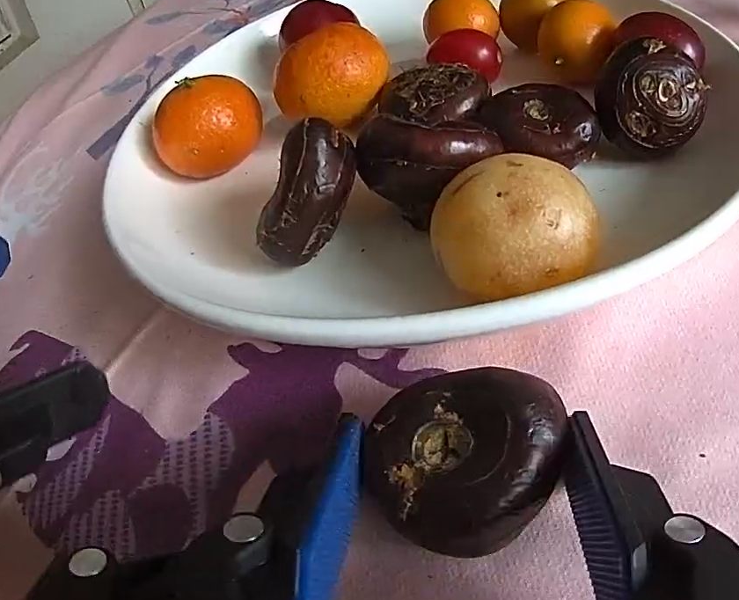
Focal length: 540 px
Of the point at column 298, row 112 and the point at column 209, row 450, which has the smaller depth?
=> the point at column 209, row 450
What's the distance from my viewpoint to the point at column 437, row 179?
=> approximately 147 millimetres
Could you work out the distance between the point at column 455, row 85 and the point at column 298, row 112?
=> approximately 60 millimetres
Estimate the distance between the camera and the point at column 391, row 164.
=> approximately 148 millimetres
What's the camera depth reading for the point at column 455, row 85?
=> approximately 180 millimetres
Report the depth difference of the point at column 40, row 253 with respect to the point at column 448, row 187.
=> approximately 108 millimetres
How far is the point at column 391, row 164 away from the point at column 209, row 450?
=> approximately 96 millimetres
What's the as-the-crow-flies distance from the point at column 40, row 253 to the point at column 437, row 179?
=> approximately 213 millimetres
